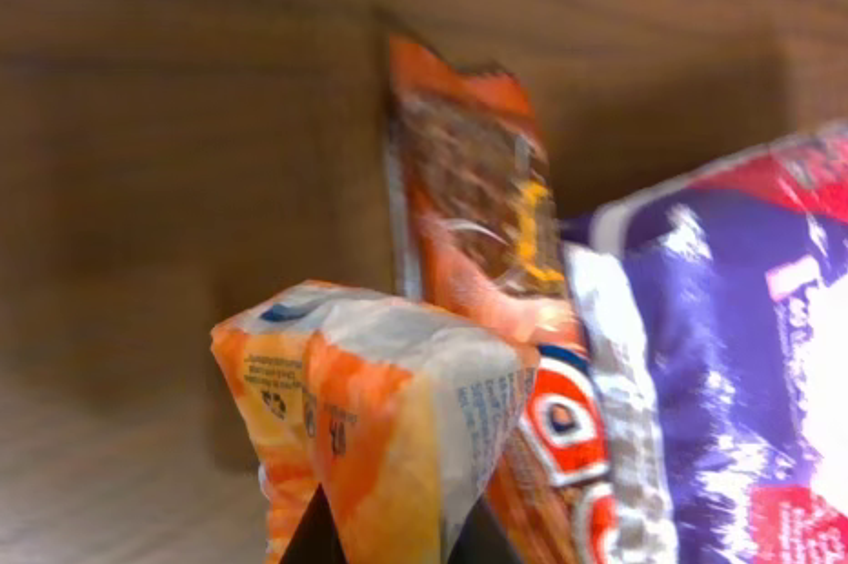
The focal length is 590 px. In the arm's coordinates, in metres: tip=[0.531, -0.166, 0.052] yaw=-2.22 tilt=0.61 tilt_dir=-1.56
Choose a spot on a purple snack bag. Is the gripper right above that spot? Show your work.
Purple snack bag: at (750, 282)
Where the gripper would land: (272, 439)
Gap right in the image ≈ 0.096 m
Gap up in the image ≈ 0.039 m
Image right, in the arm's axes = (cos(yaw), sin(yaw)) = (cos(-2.22), sin(-2.22)) = (-0.605, -0.797)
Image up, in the arm's axes = (-sin(yaw), cos(yaw)) = (0.797, -0.605)
Move = gap right × image right + gap up × image up = 0.096 × (-0.605, -0.797) + 0.039 × (0.797, -0.605) = (-0.027, -0.100) m
Target = tip + move = (0.531, -0.166) + (-0.027, -0.100) = (0.504, -0.266) m
Length of the move = √((-0.027)² + (-0.100)²) = 0.104 m
Lined up (within 0.02 m)? 0.104 ≥ 0.02, so no
